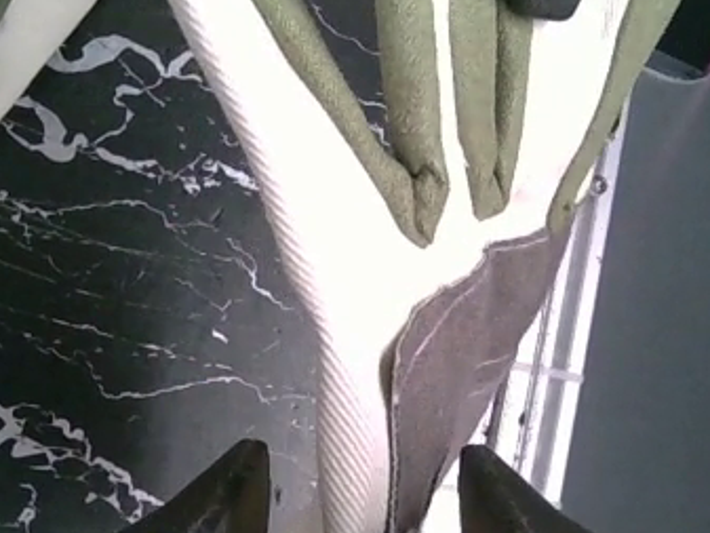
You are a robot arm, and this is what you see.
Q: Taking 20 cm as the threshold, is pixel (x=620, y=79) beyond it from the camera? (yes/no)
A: no
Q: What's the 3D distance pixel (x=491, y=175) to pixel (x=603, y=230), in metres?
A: About 0.327 m.
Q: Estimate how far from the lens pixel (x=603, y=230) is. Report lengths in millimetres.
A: 448 mm.
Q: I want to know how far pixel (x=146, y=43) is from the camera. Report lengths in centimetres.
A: Around 38.7 cm.
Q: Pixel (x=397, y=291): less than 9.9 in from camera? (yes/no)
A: yes
